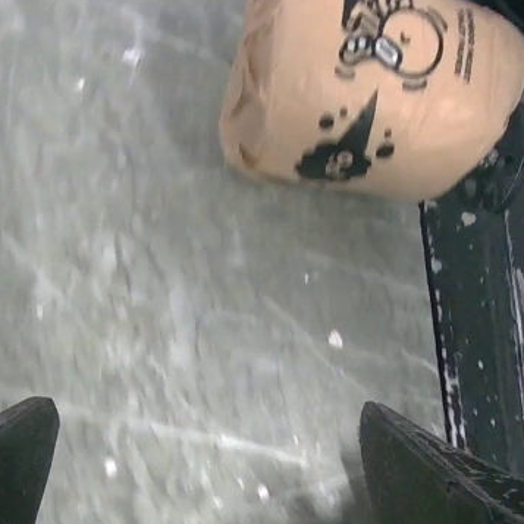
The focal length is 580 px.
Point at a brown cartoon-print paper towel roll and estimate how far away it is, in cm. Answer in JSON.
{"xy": [379, 93], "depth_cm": 27.6}
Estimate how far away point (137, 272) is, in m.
0.339
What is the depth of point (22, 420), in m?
0.130
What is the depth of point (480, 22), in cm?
28.7
